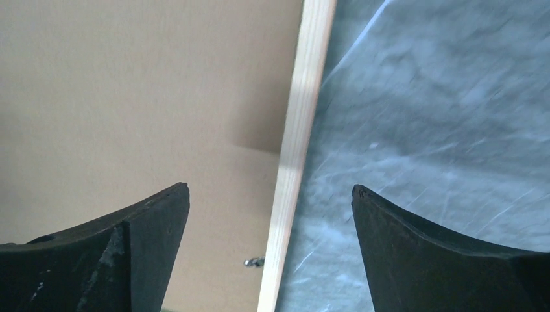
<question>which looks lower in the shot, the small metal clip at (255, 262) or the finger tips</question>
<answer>the small metal clip at (255, 262)</answer>
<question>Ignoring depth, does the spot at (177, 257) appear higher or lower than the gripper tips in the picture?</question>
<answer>lower</answer>
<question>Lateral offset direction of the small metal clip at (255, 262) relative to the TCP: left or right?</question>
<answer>left</answer>
